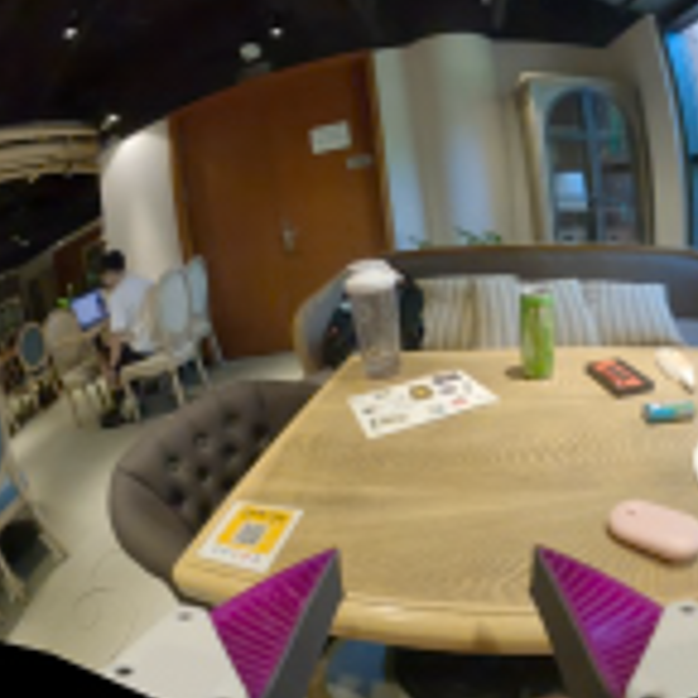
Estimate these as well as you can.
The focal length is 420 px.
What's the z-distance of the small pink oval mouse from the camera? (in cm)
27.5 centimeters from the camera.
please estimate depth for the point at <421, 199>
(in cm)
About 294.0 centimeters from the camera.
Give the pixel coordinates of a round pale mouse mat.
I don't see the round pale mouse mat anywhere in the frame.
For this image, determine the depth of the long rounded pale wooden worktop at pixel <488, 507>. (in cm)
About 39.9 centimeters from the camera.
